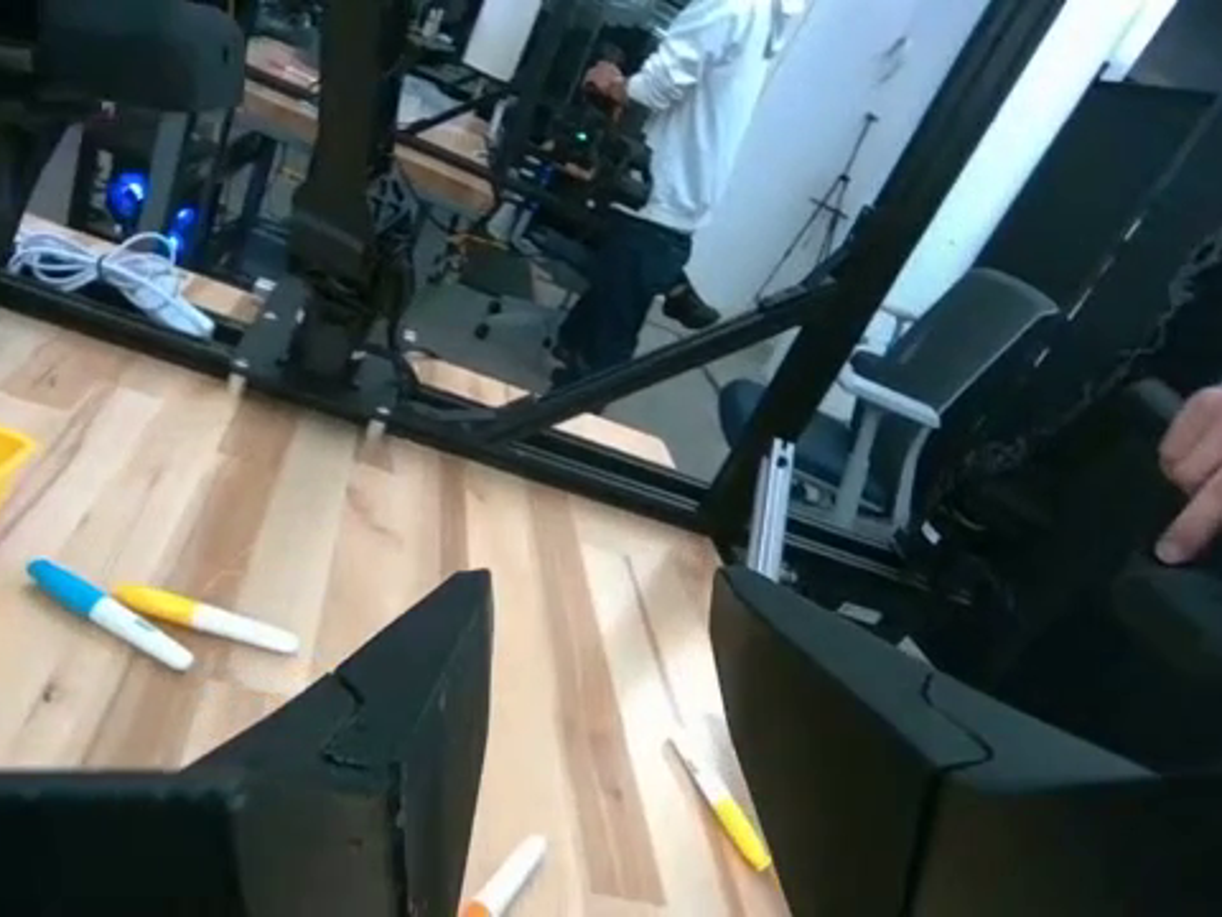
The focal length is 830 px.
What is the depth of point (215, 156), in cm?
234.4
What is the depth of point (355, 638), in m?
0.438
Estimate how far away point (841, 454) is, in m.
2.021
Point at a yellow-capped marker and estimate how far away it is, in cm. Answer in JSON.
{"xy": [164, 607], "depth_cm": 38.7}
